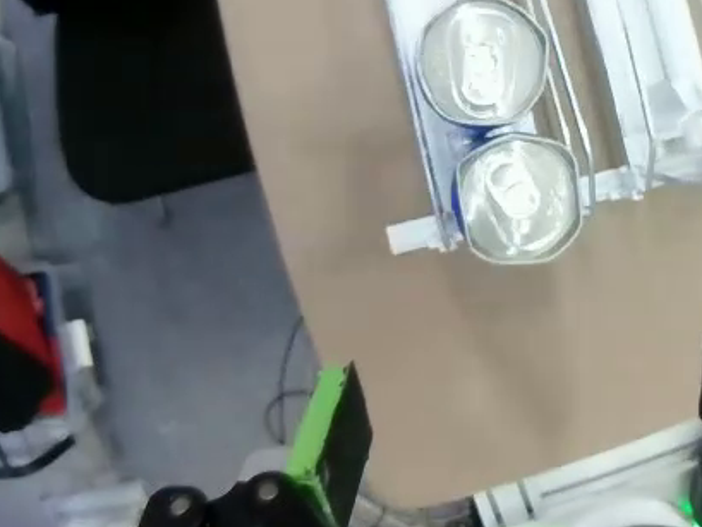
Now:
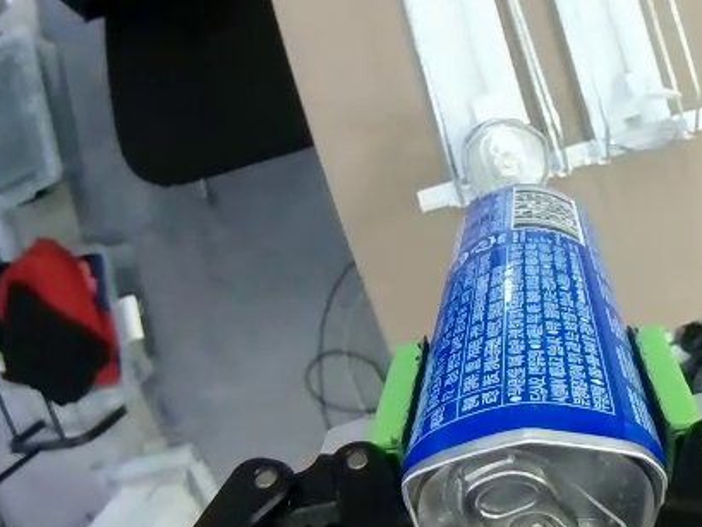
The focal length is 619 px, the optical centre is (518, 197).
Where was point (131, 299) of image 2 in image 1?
[79, 323]
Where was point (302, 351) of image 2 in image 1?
[261, 388]
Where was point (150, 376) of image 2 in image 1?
[99, 407]
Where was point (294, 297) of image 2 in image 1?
[254, 331]
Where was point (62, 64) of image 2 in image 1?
[20, 64]
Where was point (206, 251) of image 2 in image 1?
[161, 276]
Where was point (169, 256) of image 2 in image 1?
[121, 279]
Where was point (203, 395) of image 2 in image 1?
[155, 431]
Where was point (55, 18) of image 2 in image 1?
[15, 14]
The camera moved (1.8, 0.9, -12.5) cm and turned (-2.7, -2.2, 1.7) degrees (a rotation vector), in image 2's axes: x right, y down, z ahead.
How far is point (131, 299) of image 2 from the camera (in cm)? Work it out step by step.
In image 1: (79, 323)
Lens distortion: too large to triangulate
Depth by eye ≈ 124.0 cm
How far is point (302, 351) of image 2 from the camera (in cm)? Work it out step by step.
In image 1: (261, 388)
Lens distortion: too large to triangulate
Depth by eye ≈ 140.3 cm
